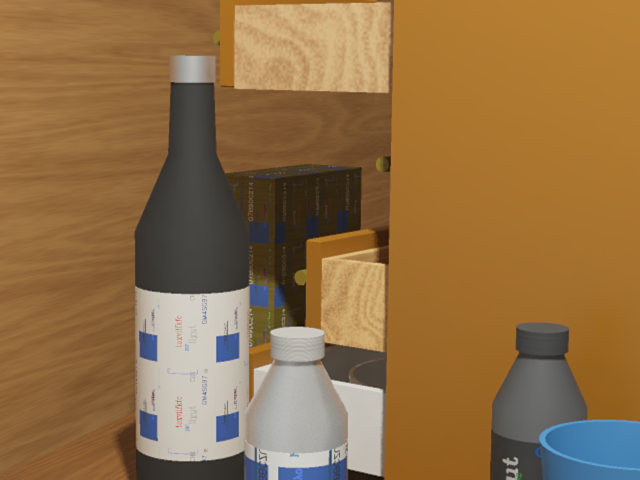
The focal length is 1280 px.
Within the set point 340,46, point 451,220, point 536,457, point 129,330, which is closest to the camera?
point 536,457

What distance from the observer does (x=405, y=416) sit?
848mm

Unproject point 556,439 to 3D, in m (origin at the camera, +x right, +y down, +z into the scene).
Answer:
(0.125, 0.106, 0.682)

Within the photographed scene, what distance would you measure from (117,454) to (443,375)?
289 millimetres

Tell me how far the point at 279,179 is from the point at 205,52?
0.788 ft

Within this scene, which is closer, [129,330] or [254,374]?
[254,374]

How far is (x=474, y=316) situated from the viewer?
81.0 centimetres

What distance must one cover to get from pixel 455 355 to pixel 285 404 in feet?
0.543

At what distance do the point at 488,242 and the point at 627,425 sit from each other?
15.6cm

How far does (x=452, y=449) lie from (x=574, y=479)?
0.674 ft

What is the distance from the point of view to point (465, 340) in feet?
2.676

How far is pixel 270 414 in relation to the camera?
0.695 metres

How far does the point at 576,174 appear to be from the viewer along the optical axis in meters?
0.761

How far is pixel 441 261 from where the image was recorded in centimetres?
82.0

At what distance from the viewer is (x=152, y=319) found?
0.831m

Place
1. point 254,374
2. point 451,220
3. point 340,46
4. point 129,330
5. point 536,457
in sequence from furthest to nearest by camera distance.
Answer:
point 129,330
point 254,374
point 340,46
point 451,220
point 536,457

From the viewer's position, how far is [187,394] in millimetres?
829

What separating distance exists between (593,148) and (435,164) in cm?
10.7

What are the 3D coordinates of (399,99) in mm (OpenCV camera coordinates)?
(51, -90, 825)

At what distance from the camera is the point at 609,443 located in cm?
69.6

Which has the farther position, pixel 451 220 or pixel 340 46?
pixel 340 46

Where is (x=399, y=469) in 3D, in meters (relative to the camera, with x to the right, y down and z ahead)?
(0.053, 0.153, 0.855)

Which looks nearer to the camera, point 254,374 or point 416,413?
point 416,413
